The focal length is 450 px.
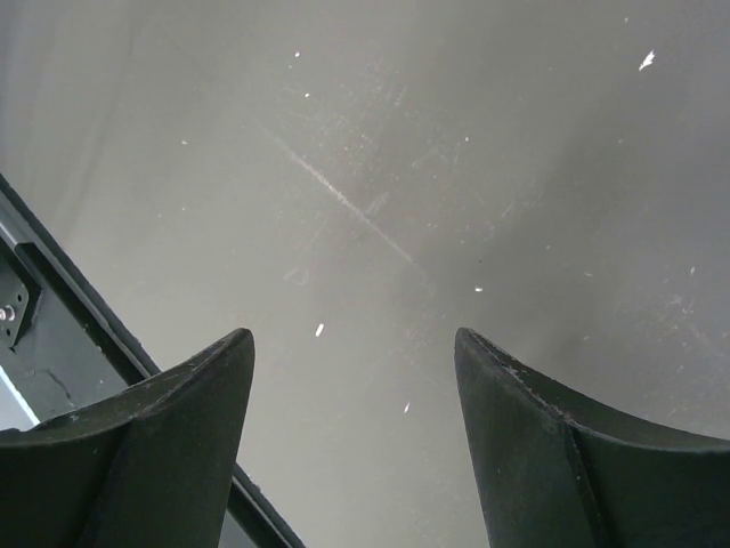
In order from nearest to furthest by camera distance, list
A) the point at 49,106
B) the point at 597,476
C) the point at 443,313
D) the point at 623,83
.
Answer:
the point at 597,476 < the point at 623,83 < the point at 443,313 < the point at 49,106

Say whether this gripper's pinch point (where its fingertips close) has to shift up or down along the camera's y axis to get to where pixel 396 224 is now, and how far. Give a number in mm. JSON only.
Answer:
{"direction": "up", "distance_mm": 46}

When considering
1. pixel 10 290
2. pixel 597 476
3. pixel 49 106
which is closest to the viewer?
pixel 597 476

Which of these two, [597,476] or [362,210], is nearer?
[597,476]

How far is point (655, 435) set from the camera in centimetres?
6.7

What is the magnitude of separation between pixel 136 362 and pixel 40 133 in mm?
192

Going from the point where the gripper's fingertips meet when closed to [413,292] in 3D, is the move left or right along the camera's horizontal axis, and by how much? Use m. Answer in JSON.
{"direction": "right", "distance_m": 0.027}

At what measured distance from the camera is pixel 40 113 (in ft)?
1.105

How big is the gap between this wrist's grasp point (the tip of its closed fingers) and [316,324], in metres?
0.099

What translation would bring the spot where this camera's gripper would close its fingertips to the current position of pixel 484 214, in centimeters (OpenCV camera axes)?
(5.6, -4.8, 4.6)

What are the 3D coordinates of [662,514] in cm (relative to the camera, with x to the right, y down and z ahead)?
(3.6, 2.8, 5.3)

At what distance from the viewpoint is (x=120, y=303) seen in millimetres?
323

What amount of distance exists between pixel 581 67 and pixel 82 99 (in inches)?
12.53

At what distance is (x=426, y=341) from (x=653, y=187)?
11.4 cm

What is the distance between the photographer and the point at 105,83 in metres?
0.298

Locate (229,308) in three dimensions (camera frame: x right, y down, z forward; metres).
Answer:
(-0.083, 0.019, 0.273)

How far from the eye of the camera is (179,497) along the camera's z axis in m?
0.087

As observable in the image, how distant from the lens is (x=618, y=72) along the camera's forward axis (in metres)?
0.166

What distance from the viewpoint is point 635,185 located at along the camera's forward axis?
16.8 centimetres

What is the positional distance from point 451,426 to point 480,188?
4.46 inches

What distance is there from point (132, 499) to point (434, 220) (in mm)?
165

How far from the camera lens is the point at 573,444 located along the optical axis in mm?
67

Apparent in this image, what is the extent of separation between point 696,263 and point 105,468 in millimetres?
190

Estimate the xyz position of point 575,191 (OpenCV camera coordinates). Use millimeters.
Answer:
(84, -35, 178)

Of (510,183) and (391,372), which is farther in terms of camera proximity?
(391,372)

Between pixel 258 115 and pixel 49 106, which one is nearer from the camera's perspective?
pixel 258 115

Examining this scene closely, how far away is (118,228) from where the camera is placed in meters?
0.312
